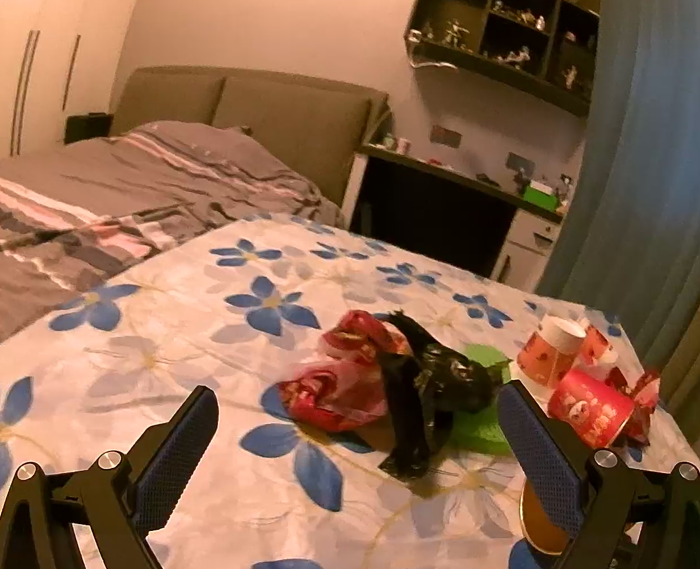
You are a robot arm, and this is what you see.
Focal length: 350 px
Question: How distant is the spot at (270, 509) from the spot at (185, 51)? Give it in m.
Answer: 2.64

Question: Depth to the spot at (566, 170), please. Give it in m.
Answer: 1.66

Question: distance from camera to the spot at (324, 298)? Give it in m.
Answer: 0.41

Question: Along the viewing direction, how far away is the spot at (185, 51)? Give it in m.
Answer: 1.80

